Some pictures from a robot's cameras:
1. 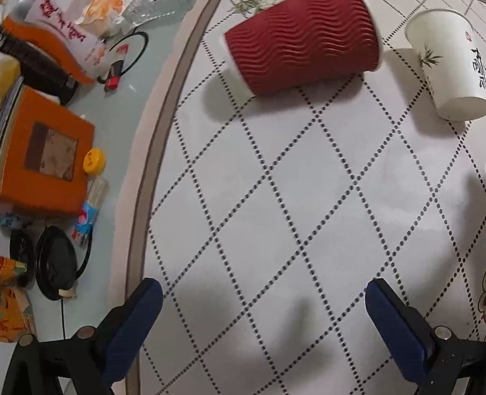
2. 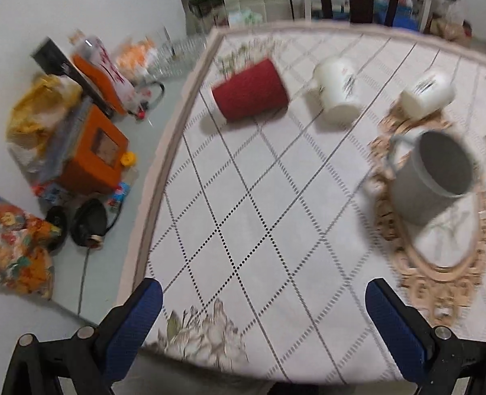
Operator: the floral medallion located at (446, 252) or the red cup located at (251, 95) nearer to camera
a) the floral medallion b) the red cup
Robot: a)
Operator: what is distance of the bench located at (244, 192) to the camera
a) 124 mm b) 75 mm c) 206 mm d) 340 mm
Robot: d)
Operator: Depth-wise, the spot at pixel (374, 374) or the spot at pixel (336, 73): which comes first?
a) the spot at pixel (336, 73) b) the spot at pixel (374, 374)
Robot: b)
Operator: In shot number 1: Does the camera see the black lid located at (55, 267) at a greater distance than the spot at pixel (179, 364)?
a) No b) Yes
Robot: b)
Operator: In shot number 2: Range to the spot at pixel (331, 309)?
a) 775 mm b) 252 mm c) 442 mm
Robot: b)
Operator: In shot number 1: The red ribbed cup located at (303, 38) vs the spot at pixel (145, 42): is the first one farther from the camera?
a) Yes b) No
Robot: b)
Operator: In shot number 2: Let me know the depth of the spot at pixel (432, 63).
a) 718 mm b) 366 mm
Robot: b)
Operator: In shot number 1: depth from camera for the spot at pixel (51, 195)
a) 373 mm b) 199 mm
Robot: b)
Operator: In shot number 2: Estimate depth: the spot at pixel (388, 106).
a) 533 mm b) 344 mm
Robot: b)
